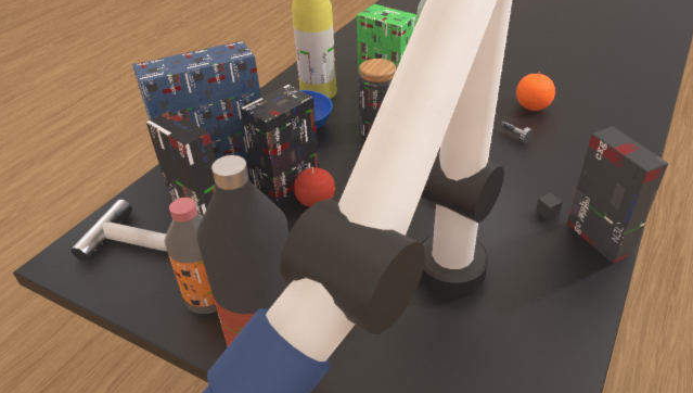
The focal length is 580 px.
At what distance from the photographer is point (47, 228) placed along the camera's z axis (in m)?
2.231

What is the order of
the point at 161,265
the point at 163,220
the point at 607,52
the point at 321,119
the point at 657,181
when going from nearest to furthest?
the point at 657,181
the point at 161,265
the point at 163,220
the point at 321,119
the point at 607,52

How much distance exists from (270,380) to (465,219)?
0.390 metres

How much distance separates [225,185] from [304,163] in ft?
1.419

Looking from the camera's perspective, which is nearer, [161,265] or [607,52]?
[161,265]

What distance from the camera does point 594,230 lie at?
848 mm

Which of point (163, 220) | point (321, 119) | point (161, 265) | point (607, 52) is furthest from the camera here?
point (607, 52)

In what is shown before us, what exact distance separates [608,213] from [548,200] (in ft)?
0.372

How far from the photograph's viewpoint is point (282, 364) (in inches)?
16.47

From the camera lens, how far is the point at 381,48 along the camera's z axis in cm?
116.7

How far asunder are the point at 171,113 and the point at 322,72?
0.384 meters

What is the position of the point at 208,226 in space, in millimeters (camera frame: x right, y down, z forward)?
(-128, 28, 556)

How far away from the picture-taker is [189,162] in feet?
2.710

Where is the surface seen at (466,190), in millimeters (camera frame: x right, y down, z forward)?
(144, -7, 689)

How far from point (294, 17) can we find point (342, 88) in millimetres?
193

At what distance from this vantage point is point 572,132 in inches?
42.95

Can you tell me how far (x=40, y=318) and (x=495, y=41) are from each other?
1.811 meters

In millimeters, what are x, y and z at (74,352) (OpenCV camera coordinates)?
(-807, 463, 1807)

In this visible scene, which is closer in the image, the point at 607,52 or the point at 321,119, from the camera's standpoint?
the point at 321,119

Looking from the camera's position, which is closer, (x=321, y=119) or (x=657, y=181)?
(x=657, y=181)

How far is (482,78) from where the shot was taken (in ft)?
1.988

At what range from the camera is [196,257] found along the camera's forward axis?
2.409 ft

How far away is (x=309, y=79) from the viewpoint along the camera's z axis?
3.864 feet
